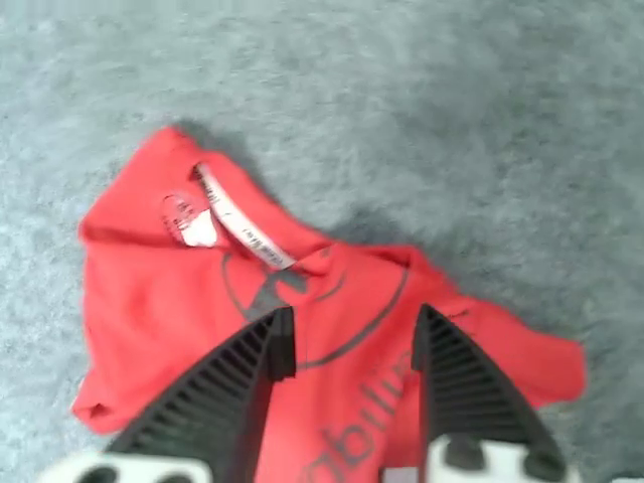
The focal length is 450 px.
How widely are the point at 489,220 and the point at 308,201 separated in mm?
89

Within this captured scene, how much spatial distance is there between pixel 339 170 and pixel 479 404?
153mm

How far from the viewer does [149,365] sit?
230 millimetres

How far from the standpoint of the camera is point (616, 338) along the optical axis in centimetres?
22.2

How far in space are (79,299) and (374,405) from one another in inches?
6.89

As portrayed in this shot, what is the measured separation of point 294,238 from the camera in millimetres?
228

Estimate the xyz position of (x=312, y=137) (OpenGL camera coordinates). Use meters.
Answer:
(-0.004, 0.052, -0.225)

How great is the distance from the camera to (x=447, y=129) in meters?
0.219

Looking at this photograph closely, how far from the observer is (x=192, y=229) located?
0.742ft

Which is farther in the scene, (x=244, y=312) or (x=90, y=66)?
(x=90, y=66)

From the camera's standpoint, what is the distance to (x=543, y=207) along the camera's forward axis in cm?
21.9

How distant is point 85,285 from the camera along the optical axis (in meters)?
0.229

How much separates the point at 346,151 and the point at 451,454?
170 mm

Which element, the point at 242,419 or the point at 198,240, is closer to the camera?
the point at 242,419

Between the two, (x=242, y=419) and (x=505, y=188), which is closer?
(x=242, y=419)

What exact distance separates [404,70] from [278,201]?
88 mm

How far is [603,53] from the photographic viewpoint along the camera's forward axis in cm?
20.9

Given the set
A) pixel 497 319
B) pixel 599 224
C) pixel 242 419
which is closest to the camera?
pixel 242 419

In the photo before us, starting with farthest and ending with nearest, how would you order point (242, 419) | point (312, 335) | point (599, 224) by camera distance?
point (599, 224), point (312, 335), point (242, 419)

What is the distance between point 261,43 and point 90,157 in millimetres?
106

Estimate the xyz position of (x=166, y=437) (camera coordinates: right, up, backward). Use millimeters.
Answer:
(-28, -35, -82)

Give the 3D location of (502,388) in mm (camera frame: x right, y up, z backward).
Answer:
(37, -30, -93)

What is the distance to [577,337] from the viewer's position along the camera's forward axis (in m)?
0.224
